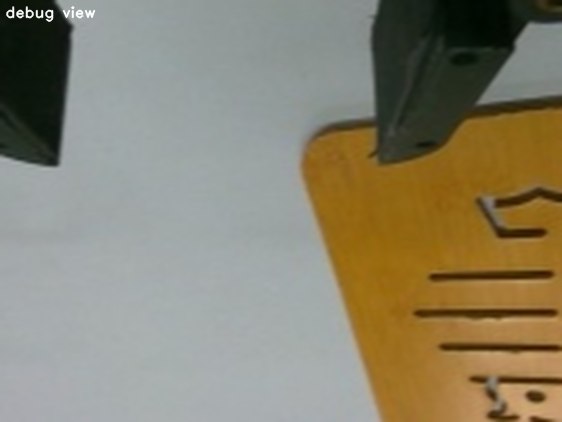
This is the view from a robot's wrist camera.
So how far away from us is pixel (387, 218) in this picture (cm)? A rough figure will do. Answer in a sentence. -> The camera is 19 centimetres from pixel (387, 218).
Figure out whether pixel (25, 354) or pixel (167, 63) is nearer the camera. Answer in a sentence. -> Pixel (167, 63) sits closer.
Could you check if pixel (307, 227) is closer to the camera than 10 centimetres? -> no
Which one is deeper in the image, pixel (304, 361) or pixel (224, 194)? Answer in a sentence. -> The farther one is pixel (304, 361).
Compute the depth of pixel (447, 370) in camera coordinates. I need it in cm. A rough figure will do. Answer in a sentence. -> I'd say 22 centimetres.
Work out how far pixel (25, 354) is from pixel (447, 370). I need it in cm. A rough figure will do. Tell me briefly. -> 19 centimetres
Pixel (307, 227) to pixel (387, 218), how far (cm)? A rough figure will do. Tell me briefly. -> Around 3 centimetres, point to point.
